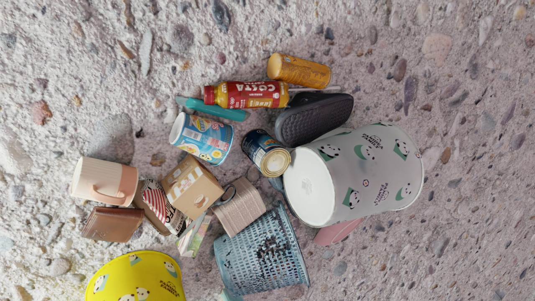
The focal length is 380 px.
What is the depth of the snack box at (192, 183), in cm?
83.8
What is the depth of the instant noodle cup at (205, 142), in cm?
79.8
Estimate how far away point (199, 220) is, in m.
0.852
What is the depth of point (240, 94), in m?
0.775
